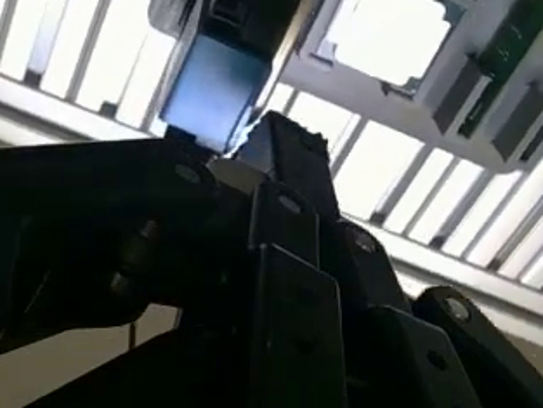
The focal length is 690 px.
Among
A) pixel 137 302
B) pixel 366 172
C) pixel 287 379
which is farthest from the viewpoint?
pixel 366 172

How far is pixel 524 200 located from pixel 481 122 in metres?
0.088

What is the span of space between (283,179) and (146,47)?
21.8 cm

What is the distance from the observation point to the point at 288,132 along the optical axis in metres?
0.156

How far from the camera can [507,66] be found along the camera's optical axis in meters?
0.306

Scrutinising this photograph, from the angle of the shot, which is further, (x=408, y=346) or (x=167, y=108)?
(x=167, y=108)

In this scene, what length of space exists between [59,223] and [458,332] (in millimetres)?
63

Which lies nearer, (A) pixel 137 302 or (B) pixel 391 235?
(A) pixel 137 302

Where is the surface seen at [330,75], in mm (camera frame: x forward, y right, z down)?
(328, 28, -62)

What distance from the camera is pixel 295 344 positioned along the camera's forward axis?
81mm

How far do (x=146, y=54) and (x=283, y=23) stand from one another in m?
0.178

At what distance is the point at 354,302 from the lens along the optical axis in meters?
0.107

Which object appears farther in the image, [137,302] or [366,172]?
[366,172]

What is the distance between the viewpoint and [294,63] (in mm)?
325

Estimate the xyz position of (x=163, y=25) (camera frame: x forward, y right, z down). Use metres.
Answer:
(0.315, -0.050, -0.083)

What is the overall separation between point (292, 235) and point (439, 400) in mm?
37

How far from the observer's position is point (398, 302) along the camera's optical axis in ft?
0.361

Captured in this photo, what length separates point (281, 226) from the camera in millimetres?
110

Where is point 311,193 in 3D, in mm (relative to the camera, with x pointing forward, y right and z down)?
(133, 8, -2)

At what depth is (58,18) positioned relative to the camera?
321mm

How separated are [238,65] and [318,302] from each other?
0.092 meters

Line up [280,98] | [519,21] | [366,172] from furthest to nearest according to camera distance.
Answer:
1. [366,172]
2. [280,98]
3. [519,21]

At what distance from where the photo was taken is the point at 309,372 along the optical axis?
0.078 m
